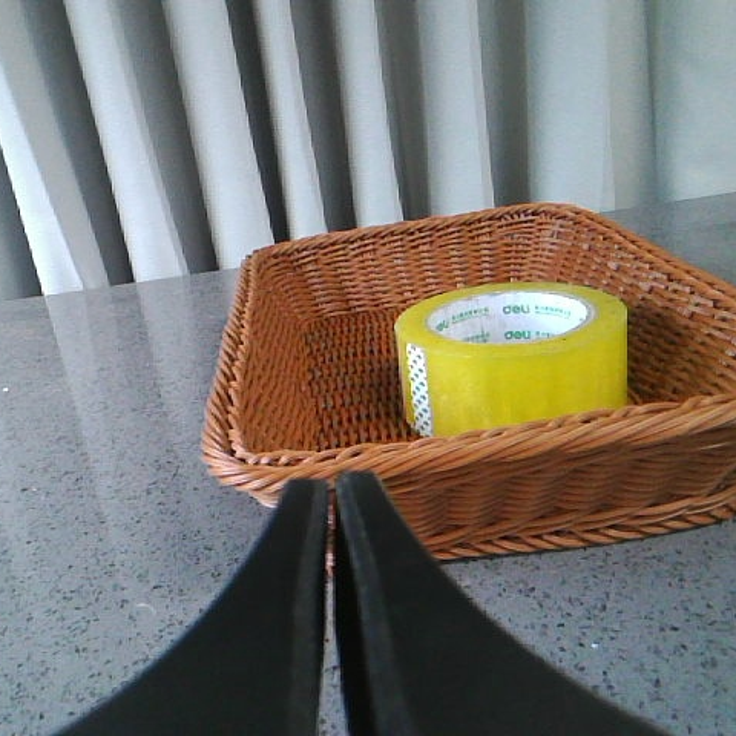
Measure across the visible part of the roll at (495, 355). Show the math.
Actual size ≈ 10.4 cm
Endpoints: (401, 371), (626, 333)
Apparent size = sqrt((626 - 401)^2 + (371 - 333)^2) = 228 px
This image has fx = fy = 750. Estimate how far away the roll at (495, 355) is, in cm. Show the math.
Depth = focal length * actual size / apparent size = 750 * 10.4 / 228 = 34.2 cm
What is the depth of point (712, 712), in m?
0.220
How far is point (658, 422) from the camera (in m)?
0.250
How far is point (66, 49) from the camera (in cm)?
72.5
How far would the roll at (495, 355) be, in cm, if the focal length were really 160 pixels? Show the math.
Depth = focal length * actual size / apparent size = 160 * 10.4 / 228 = 7.3 cm
